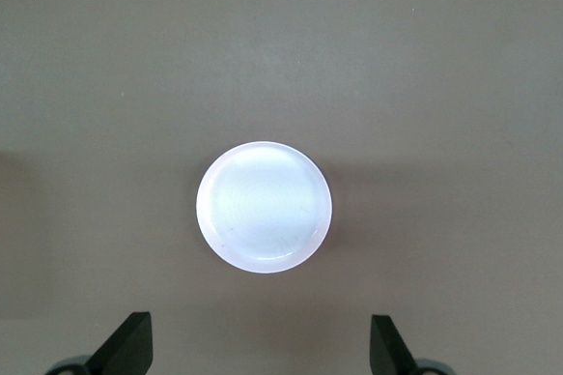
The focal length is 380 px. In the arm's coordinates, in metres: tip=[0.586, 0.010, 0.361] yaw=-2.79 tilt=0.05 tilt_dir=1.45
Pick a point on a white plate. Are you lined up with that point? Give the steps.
White plate: pixel (264, 200)
Where the gripper would land: (285, 188)
Gap right in the picture ≈ -0.031 m
Gap up in the picture ≈ -0.016 m
Picture right, in the arm's axes = (cos(yaw), sin(yaw)) = (cos(-2.79), sin(-2.79)) = (-0.939, -0.344)
Picture up, in the arm's axes = (-sin(yaw), cos(yaw)) = (0.344, -0.939)
Move = gap right × picture right + gap up × picture up = -0.031 × (-0.939, -0.344) + (-0.016) × (0.344, -0.939) = (0.024, 0.026) m
Target = tip + move = (0.586, 0.010) + (0.024, 0.026) = (0.610, 0.036) m
Distance to move = √(0.024² + 0.026²) = 0.035 m
Lined up (within 0.02 m)? 0.035 ≥ 0.02, so no
